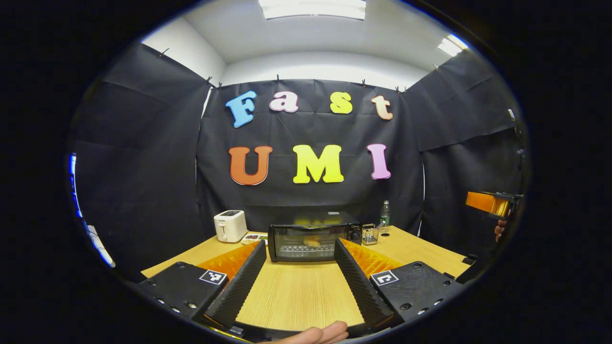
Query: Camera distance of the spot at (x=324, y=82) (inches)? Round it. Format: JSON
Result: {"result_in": 46}
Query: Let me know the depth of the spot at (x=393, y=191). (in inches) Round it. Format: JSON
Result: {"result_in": 41}
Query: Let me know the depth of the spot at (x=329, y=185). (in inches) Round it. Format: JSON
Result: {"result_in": 41}
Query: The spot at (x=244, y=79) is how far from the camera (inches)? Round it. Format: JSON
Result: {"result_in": 48}
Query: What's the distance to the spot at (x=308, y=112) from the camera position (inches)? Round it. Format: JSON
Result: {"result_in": 44}
